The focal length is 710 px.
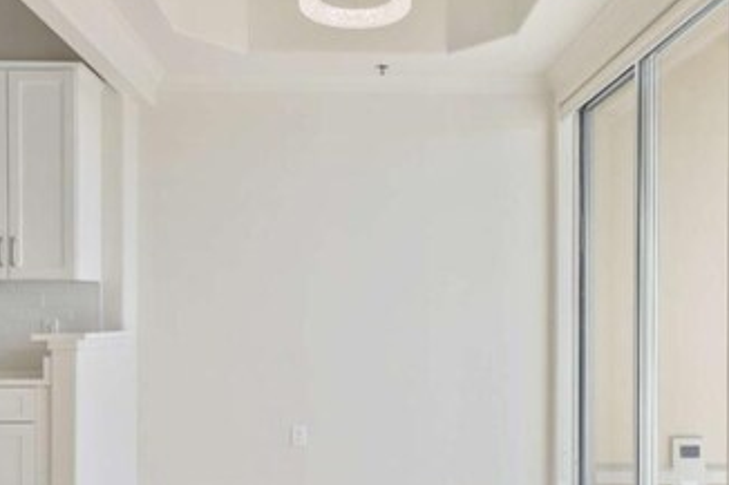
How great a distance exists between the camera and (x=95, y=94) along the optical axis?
12.6 ft

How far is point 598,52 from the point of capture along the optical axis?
3663mm

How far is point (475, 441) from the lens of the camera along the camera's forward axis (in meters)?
4.19

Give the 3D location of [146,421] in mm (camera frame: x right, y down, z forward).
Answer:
(-1298, 1069, 4131)

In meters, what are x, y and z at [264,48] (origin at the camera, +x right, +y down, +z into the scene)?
(-0.55, -1.05, 3.98)

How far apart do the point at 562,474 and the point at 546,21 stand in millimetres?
2509

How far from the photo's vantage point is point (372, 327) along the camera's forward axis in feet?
13.9

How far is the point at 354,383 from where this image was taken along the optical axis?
13.8 feet

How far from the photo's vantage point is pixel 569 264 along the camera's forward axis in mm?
4216

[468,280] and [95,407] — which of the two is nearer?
[95,407]

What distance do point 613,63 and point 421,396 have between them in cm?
208

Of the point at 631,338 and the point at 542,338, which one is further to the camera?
the point at 542,338

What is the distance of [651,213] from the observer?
3166mm

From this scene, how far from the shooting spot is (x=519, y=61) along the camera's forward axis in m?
4.14

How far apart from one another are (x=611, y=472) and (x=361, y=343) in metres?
1.58

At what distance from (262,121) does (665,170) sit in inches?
88.5

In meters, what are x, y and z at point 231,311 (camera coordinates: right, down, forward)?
(-0.80, 0.42, 4.22)

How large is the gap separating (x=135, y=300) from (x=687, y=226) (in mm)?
2998

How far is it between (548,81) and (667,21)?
1429 mm

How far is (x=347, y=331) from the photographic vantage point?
13.9 feet

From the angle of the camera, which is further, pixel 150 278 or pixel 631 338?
pixel 150 278
